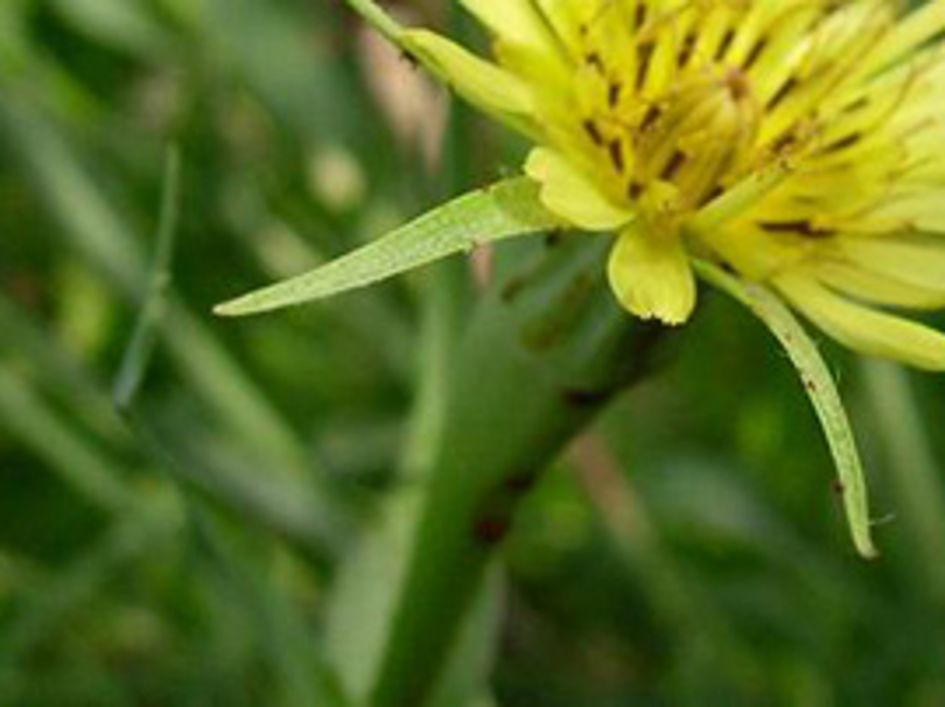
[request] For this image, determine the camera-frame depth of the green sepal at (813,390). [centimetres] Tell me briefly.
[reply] Estimated at 14.6 cm.
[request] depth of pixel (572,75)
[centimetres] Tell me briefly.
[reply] Approximately 17.3 cm.
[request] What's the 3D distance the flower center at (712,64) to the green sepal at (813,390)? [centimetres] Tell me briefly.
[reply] About 3.4 cm apart.
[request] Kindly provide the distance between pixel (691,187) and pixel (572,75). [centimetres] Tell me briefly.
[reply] Just about 0.9 cm.
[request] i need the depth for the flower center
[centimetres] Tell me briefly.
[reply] 17.7 cm, roughly.
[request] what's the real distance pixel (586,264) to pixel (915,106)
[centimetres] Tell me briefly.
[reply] Straight line: 2.1 cm.
